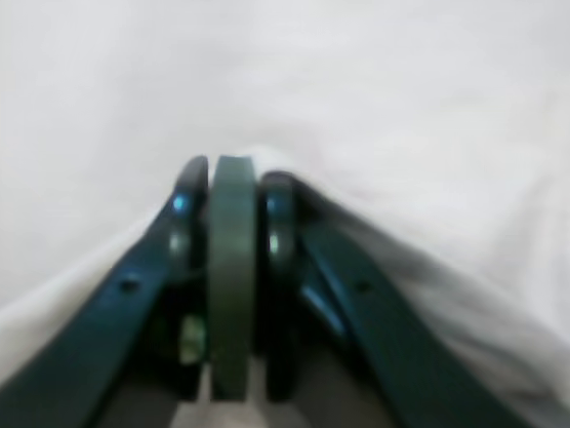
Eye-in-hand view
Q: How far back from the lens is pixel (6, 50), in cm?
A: Around 23.5 cm.
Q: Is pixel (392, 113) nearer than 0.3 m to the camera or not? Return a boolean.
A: True
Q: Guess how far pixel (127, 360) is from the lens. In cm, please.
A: Around 6.9 cm.
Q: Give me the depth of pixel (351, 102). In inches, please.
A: Around 7.9 in.
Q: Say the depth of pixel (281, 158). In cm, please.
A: Around 19.8 cm.
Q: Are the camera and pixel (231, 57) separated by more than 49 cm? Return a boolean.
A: False
